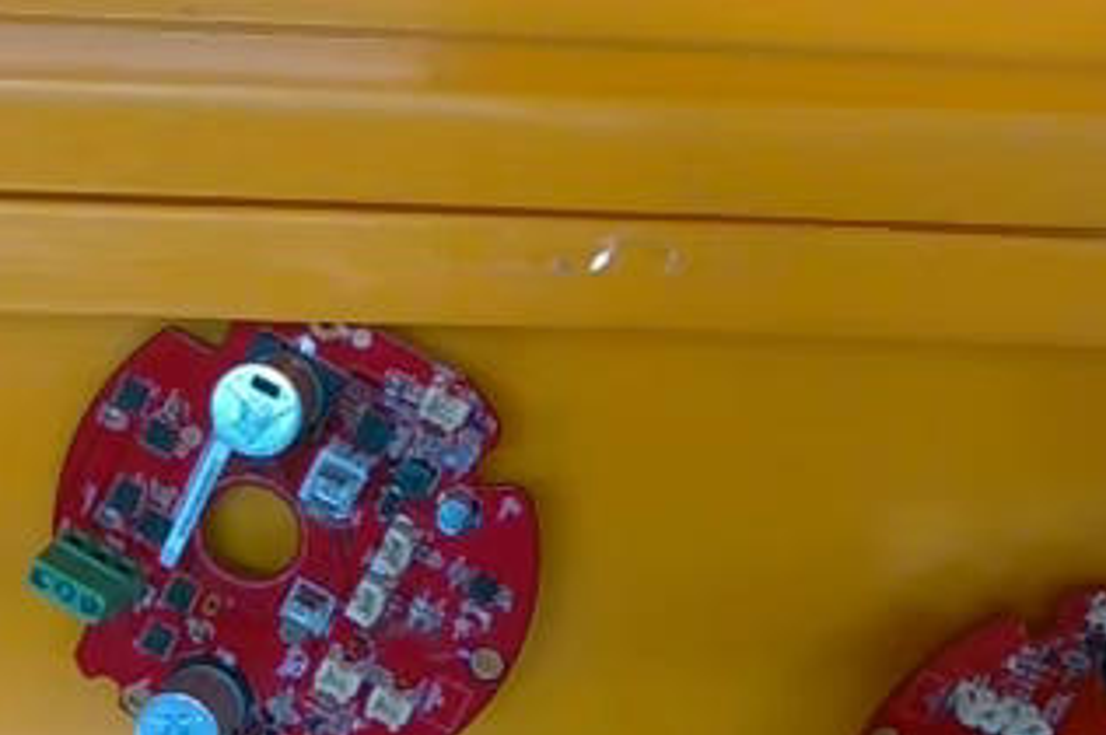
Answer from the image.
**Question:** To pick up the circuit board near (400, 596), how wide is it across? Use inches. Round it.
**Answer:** 4 in.

